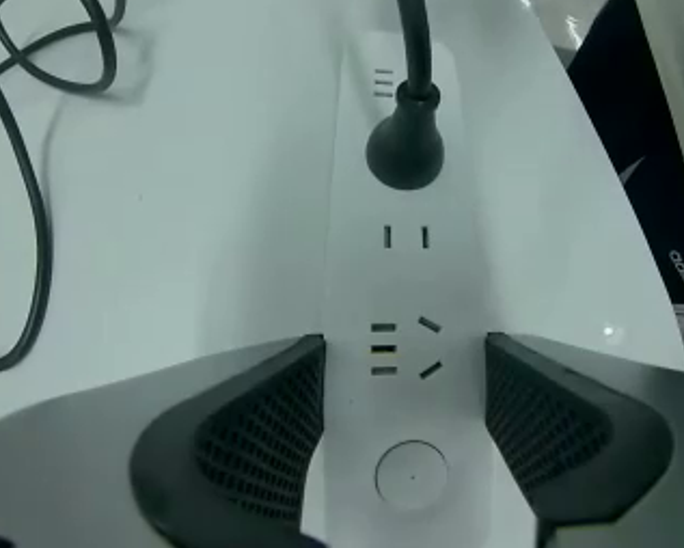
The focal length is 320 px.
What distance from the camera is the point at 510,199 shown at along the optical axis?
14.4cm

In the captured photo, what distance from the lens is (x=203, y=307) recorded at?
139 mm

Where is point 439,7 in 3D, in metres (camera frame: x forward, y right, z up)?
(0.163, 0.061, 0.177)

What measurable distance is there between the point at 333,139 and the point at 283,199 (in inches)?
1.51

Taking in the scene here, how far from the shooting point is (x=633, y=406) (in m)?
0.05

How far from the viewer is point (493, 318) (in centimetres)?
13.3

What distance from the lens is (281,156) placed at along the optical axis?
0.485ft

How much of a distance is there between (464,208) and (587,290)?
3.04 inches

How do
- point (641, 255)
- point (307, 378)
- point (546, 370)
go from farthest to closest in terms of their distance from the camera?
point (641, 255) > point (307, 378) > point (546, 370)

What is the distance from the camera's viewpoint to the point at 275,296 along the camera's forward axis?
0.14 meters

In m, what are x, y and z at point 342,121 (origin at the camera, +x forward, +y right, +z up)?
(0.148, -0.002, 0.074)

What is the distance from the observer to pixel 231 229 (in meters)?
0.14

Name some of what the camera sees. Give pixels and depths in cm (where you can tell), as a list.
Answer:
- long white plastic power strip (400, 268)
- white oval table (188, 137): 14.9 cm

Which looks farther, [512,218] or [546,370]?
[512,218]

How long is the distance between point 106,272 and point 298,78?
13.5 centimetres

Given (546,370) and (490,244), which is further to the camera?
(490,244)

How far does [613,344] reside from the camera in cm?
13.3

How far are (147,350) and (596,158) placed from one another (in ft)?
0.82
